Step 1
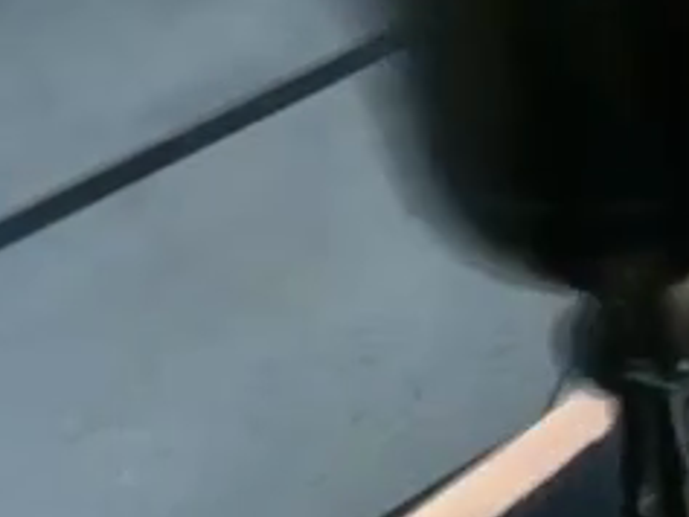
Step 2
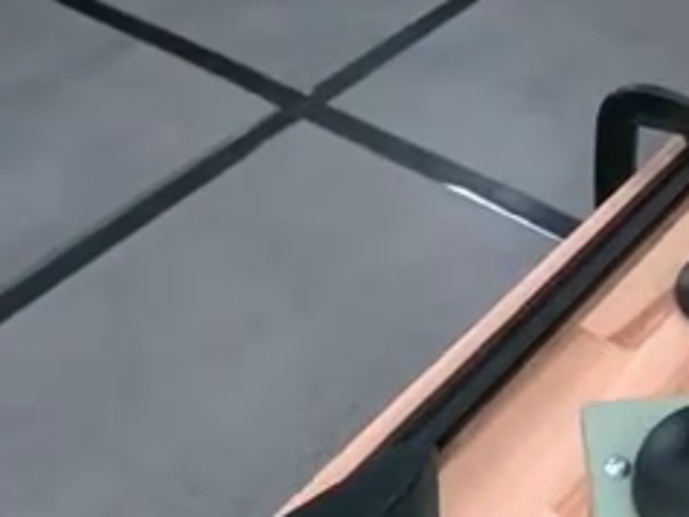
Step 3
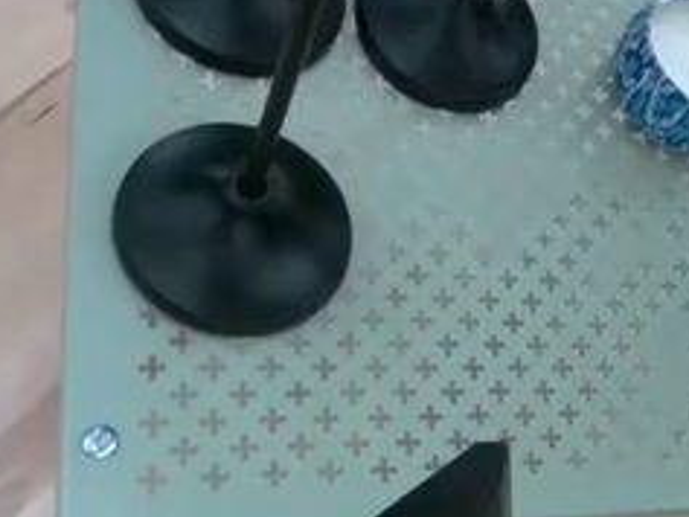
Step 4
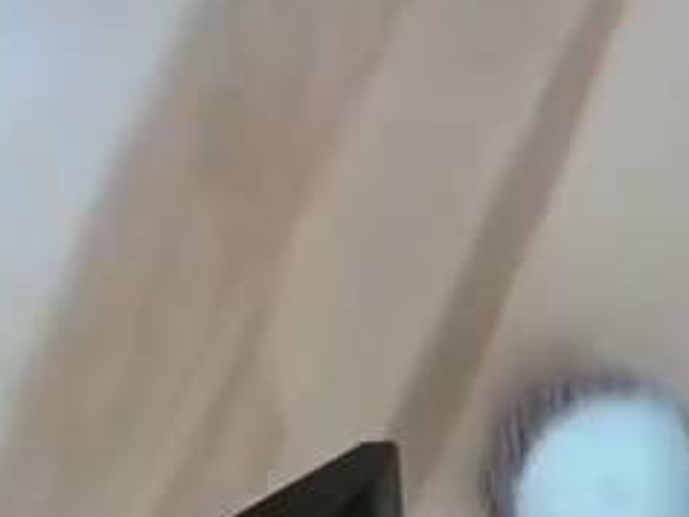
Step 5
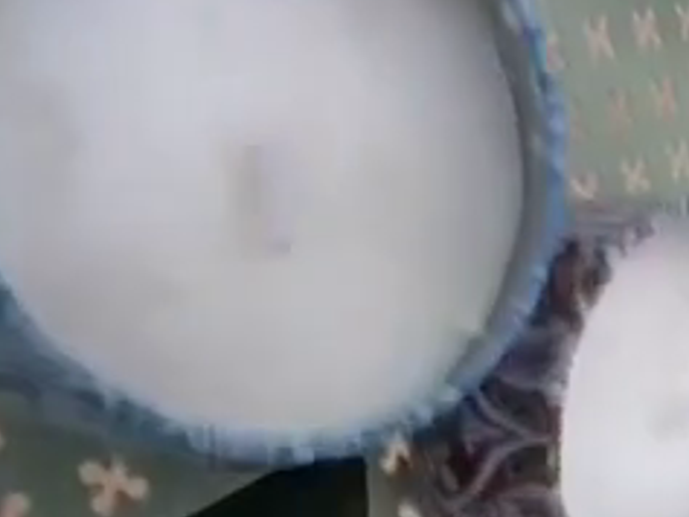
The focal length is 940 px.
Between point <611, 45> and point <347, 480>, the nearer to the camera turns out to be point <347, 480>.
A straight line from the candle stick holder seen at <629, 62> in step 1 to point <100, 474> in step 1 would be 1.43 metres long.
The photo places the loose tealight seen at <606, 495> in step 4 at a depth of 0.24 metres.
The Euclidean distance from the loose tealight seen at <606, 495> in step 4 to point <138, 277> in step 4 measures 0.13 metres.
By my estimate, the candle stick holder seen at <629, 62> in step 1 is 0.07 metres from the camera.
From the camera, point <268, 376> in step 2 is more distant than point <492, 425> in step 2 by 1.28 metres.
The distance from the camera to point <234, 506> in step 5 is 0.09 metres.
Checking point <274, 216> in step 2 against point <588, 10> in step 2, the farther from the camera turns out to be point <588, 10> in step 2.
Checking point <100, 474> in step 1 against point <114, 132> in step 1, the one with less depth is point <100, 474> in step 1.
